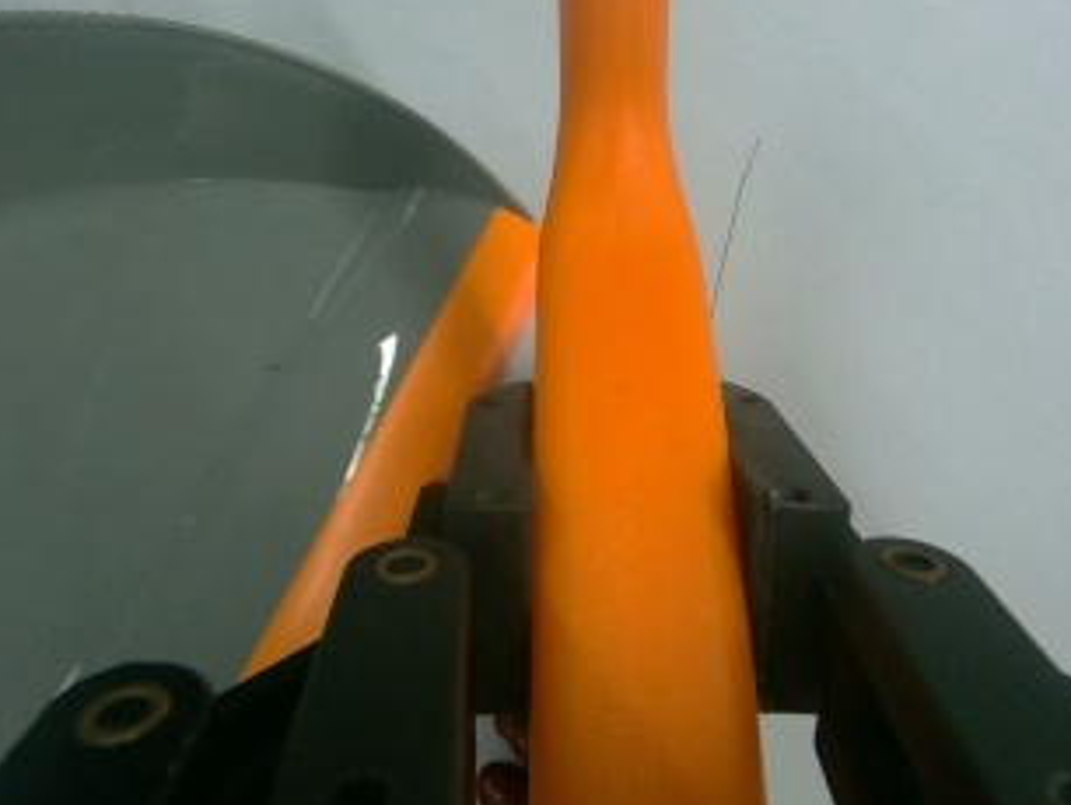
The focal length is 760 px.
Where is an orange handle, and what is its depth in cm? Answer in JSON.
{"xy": [642, 659], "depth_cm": 7.5}
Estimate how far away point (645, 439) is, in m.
0.087
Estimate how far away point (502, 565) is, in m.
0.078
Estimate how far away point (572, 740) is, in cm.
7.3
